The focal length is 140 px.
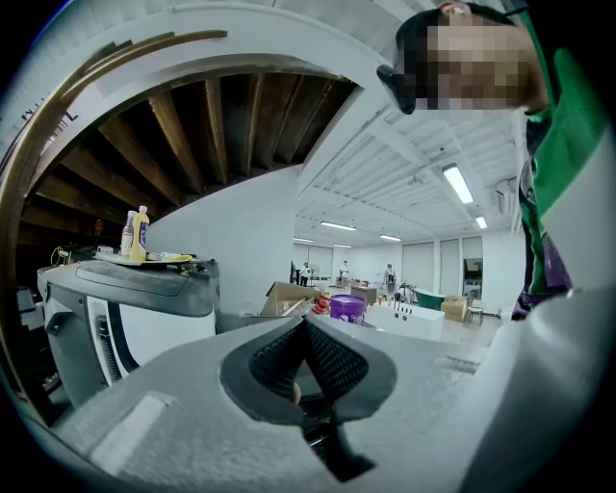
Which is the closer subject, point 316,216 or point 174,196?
point 174,196

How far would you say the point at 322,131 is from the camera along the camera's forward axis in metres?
1.377

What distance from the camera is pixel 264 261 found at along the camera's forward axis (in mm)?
1625

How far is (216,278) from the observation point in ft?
3.653

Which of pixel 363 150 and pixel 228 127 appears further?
pixel 363 150

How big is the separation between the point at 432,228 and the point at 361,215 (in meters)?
2.691

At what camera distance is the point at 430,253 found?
4.558m

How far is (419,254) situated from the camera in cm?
481.8

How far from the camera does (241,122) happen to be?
811 mm

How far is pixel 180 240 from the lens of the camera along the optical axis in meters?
1.256

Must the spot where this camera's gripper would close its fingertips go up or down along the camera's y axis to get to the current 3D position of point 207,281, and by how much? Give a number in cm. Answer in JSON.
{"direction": "down", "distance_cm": 9.1}

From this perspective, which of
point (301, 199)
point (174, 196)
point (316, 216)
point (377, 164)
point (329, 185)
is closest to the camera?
point (174, 196)

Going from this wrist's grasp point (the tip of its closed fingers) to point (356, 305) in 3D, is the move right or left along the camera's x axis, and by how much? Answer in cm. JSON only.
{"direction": "right", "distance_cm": 20.4}

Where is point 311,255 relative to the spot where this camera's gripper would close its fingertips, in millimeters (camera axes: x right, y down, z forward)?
(193, 371, 5366)

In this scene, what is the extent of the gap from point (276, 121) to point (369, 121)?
0.800 m

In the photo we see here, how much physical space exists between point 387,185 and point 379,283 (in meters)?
4.061

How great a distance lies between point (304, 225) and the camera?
4.575m

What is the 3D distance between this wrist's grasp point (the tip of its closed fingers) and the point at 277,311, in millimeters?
1136

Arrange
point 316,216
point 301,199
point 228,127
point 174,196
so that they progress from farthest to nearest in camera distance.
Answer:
point 316,216 > point 301,199 > point 174,196 > point 228,127

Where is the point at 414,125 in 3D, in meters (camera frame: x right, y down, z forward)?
(1.186, -1.304, 1.098)

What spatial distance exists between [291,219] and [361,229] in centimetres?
346.3

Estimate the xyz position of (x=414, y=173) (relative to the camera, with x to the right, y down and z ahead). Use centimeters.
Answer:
(147.1, -96.2, 159.0)

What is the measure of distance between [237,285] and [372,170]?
8.122 feet

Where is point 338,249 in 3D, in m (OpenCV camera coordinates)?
(1.315, 0.220, 5.825)

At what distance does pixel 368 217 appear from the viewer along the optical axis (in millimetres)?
3796

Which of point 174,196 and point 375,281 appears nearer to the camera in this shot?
point 174,196

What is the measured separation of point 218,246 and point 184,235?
0.393 metres
